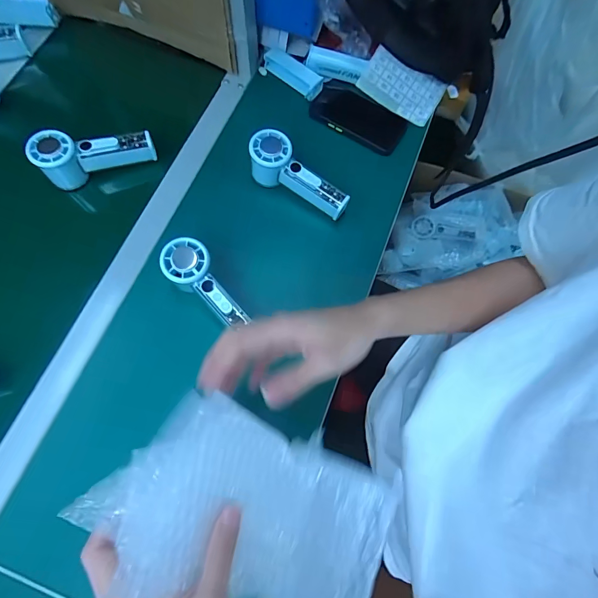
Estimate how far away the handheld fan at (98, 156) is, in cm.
50.4
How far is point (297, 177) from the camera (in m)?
0.472
